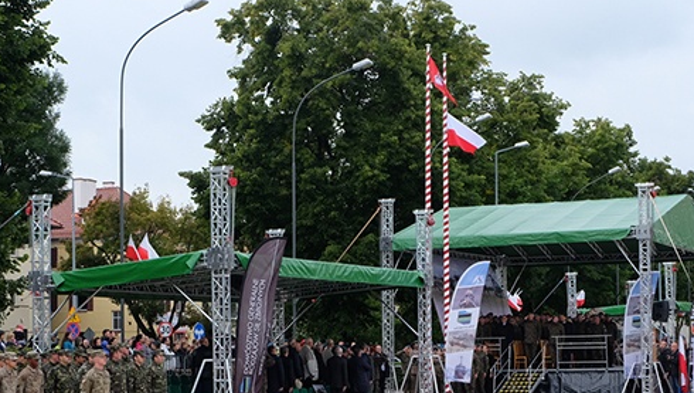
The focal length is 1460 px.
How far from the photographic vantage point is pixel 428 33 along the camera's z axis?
55.3 metres

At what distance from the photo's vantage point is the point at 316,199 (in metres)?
48.7

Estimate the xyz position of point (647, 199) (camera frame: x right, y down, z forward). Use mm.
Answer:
(7831, 75, 38119)

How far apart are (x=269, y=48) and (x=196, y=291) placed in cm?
2129

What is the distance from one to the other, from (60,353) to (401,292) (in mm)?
30178

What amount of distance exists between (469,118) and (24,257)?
2719 centimetres

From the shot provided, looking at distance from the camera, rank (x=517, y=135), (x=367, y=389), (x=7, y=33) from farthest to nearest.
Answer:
(x=517, y=135), (x=7, y=33), (x=367, y=389)

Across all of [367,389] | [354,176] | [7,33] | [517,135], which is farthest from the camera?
[517,135]

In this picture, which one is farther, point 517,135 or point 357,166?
point 517,135

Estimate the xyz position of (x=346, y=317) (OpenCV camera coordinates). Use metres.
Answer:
(-0.02, 4.09, 49.56)

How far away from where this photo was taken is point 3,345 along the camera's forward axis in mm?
28211

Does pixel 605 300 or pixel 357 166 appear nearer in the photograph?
pixel 357 166

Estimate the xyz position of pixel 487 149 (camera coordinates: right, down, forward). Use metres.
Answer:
(5.54, -1.84, 57.54)

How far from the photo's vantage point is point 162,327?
48802 millimetres

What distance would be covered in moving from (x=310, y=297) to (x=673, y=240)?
1085 cm

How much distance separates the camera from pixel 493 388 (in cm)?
4020

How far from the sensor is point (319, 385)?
31.8 metres

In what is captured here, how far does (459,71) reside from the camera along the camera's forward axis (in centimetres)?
5487

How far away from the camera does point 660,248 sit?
42.3 metres

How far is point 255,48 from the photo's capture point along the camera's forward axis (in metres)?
51.9

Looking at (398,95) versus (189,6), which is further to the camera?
(398,95)

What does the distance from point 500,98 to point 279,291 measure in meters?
30.4

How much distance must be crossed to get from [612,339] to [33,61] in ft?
58.7
